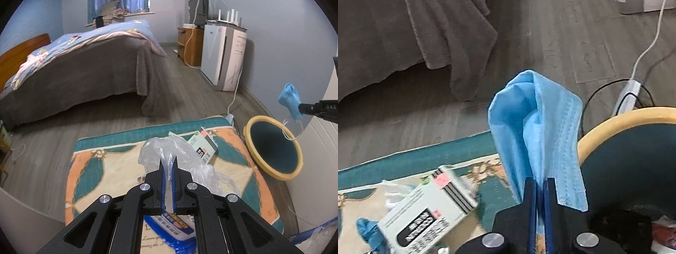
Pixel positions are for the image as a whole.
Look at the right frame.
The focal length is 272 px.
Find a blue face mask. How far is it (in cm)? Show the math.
Location: (538, 134)
Endpoints: (533, 71), (538, 186)
Apparent size = √((538 − 533)² + (186 − 71)²) = 115 px
Real size ≈ 5.5 cm
Distance = focal length × real size ÷ apparent size = 272 × 5.5 ÷ 115 = 13.0 cm
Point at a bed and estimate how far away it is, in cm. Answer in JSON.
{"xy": [365, 18], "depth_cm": 64.4}
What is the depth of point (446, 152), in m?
0.404
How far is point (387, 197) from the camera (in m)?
0.329
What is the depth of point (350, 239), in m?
0.361
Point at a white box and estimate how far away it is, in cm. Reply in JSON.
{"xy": [430, 215], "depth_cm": 31.3}
